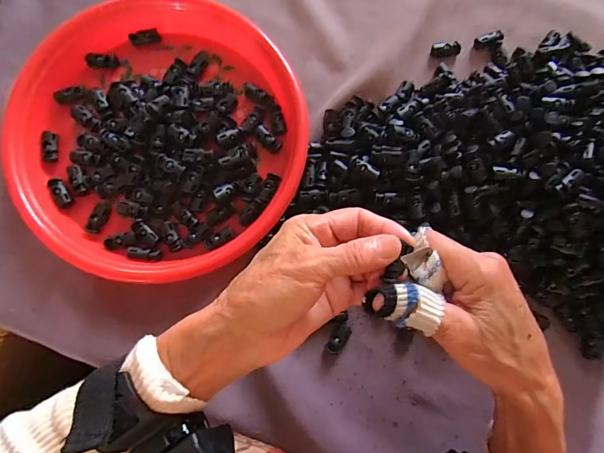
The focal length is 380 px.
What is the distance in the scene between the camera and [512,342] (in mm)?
198

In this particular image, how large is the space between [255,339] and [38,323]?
246mm

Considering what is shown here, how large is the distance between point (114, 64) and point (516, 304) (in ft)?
1.32

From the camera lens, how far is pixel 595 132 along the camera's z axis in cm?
30.2

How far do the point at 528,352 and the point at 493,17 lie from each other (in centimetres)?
33.6

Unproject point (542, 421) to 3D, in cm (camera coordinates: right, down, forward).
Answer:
(13.9, 11.3, 20.2)

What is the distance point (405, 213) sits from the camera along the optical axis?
322 mm

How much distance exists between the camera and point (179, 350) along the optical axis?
0.22 meters

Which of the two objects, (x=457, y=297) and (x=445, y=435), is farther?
(x=445, y=435)

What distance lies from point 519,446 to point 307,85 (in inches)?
13.28

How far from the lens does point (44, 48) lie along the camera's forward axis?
0.36 m

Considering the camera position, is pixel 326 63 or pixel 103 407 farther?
pixel 326 63

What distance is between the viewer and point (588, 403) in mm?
312

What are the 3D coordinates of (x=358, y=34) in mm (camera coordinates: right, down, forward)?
(58, -190, 376)

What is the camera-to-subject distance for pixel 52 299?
360 mm

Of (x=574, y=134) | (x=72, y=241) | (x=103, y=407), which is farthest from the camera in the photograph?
(x=72, y=241)

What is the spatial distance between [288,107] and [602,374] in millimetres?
374

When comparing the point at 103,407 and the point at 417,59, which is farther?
the point at 417,59

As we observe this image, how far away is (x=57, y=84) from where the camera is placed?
37.2 cm

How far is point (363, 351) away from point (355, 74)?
0.26m

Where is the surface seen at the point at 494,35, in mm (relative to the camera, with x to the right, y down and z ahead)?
(189, -187, 358)

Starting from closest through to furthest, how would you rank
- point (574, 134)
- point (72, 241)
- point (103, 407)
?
point (103, 407) < point (574, 134) < point (72, 241)

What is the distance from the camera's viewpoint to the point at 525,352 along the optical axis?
0.20 meters
